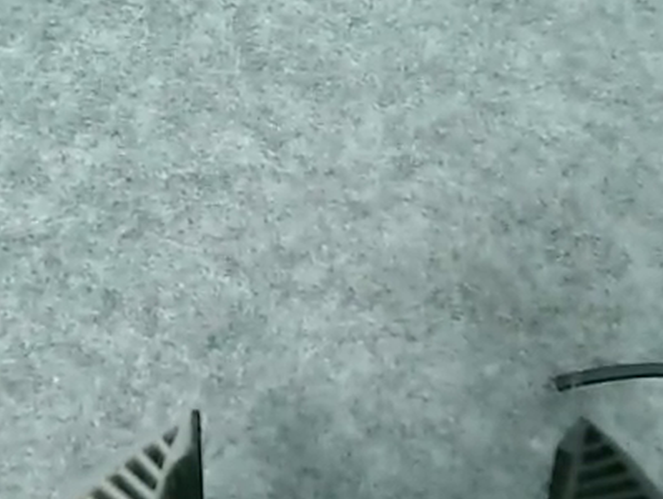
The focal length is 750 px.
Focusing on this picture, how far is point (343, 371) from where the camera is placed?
0.576 feet

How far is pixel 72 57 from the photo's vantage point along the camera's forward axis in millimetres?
203

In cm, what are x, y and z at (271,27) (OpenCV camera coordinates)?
(-1.7, -6.2, 21.4)

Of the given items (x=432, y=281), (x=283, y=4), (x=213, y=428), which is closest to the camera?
(x=213, y=428)

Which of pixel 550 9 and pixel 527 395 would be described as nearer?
pixel 527 395

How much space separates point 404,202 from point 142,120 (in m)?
0.072

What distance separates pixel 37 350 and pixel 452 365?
0.098m

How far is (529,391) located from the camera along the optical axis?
7.05 inches

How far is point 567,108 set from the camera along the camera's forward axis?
0.701ft

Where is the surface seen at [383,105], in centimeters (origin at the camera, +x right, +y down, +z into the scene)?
(1.4, -3.9, 20.7)

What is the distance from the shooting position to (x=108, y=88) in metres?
0.200

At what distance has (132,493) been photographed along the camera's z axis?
0.102m

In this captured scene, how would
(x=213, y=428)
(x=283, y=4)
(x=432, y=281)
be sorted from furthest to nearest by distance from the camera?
(x=283, y=4)
(x=432, y=281)
(x=213, y=428)

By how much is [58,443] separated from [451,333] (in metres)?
0.095

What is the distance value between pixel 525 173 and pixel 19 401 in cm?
13.9

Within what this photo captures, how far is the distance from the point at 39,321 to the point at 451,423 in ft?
0.326

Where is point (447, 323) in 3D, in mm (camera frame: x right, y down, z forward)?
(28, 18, 184)

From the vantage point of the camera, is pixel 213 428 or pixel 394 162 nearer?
pixel 213 428

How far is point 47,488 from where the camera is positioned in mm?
158

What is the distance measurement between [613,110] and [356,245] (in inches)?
3.29

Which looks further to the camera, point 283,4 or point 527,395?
point 283,4

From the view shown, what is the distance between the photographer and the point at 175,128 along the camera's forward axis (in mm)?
197

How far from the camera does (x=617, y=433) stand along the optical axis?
177 mm
